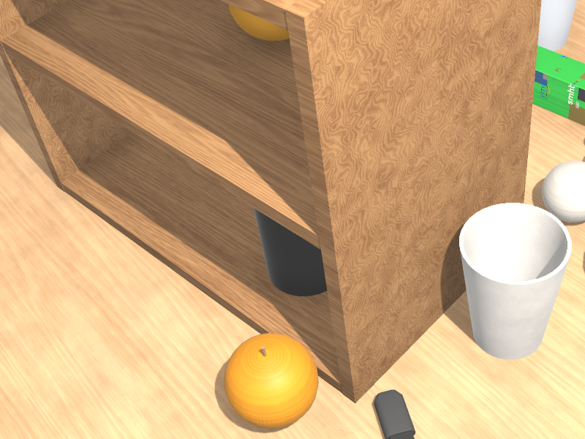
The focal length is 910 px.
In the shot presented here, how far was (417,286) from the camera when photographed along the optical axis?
0.732 meters

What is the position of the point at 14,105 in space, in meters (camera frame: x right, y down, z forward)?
(-0.329, -0.135, 1.081)

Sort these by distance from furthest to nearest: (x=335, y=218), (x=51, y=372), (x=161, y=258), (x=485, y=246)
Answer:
(x=161, y=258) → (x=51, y=372) → (x=485, y=246) → (x=335, y=218)

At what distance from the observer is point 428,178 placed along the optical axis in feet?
2.172

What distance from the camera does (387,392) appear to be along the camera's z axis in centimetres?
73.6

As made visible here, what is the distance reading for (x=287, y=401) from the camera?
696 millimetres

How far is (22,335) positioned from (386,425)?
0.349 m

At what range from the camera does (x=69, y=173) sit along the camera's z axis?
0.960 metres

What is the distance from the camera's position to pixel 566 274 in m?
0.810

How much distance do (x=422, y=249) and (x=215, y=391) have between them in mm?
215

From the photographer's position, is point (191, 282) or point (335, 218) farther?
point (191, 282)

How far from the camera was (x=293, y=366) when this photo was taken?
701mm

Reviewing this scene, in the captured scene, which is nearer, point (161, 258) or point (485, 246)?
point (485, 246)

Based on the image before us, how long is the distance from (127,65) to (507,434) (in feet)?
1.422

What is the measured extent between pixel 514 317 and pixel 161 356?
306mm

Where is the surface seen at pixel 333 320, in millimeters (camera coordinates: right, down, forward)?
(30, 75, 679)

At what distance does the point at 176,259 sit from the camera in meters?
0.861
